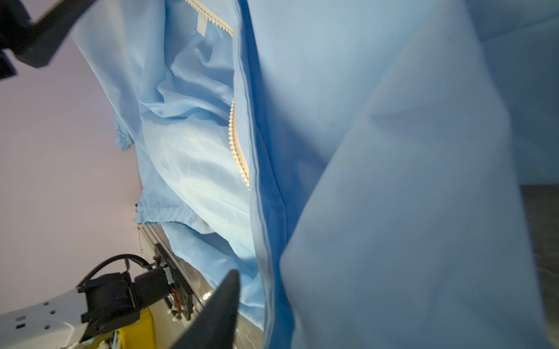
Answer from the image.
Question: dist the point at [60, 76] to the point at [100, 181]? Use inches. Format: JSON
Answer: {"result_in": 10.3}

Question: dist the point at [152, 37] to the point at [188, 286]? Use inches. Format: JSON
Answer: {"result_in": 15.6}

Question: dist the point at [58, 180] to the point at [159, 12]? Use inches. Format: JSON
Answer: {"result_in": 22.7}

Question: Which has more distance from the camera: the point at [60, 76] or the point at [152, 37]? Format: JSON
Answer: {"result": "point at [60, 76]"}

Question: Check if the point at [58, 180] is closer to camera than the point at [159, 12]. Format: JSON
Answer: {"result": false}

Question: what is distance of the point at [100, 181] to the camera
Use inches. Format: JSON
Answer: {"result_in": 22.2}

